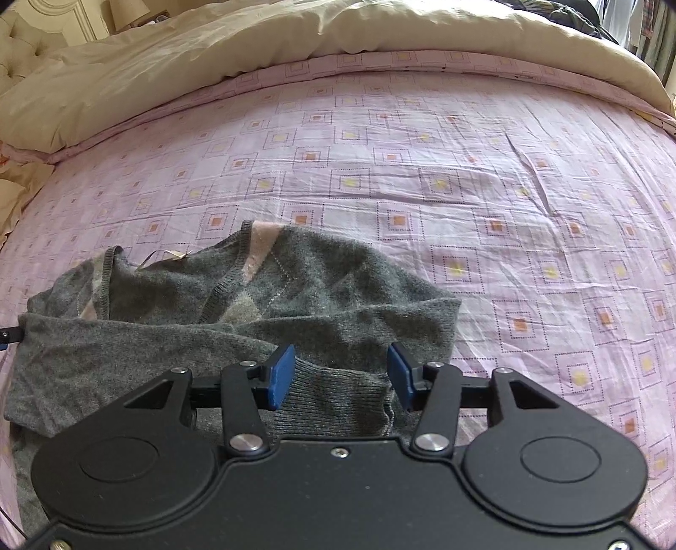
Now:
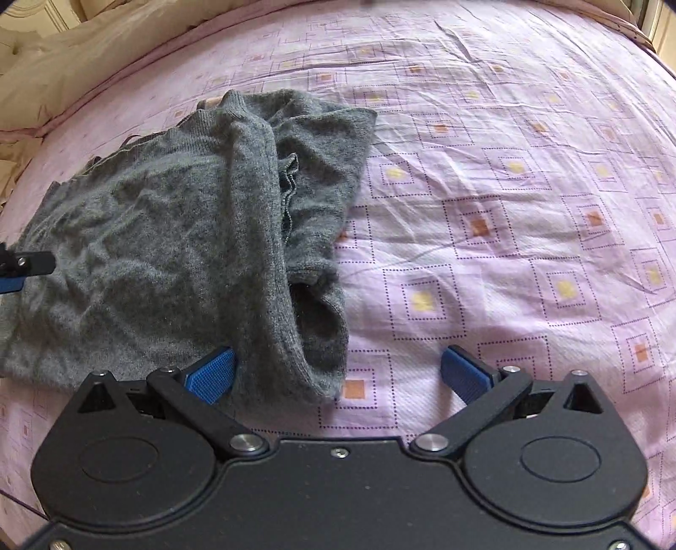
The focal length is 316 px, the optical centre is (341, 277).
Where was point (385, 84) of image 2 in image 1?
[466, 246]
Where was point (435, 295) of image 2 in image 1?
hidden
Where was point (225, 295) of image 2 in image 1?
hidden
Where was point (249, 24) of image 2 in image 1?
[293, 90]
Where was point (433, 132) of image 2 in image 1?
[513, 331]
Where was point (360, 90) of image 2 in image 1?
[439, 252]
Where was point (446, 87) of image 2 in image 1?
[526, 257]
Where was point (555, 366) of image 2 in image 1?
out of view
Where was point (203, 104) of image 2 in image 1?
[250, 229]
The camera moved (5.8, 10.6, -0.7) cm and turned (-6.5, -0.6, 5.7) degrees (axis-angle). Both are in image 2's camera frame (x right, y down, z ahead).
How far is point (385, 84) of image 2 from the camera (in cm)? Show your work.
Same point in image 1: (466, 246)
Lens distortion: too large to triangulate
Depth ≈ 23.3 cm
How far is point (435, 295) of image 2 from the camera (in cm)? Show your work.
Same point in image 1: hidden, so can't triangulate
Depth ≈ 15.3 cm
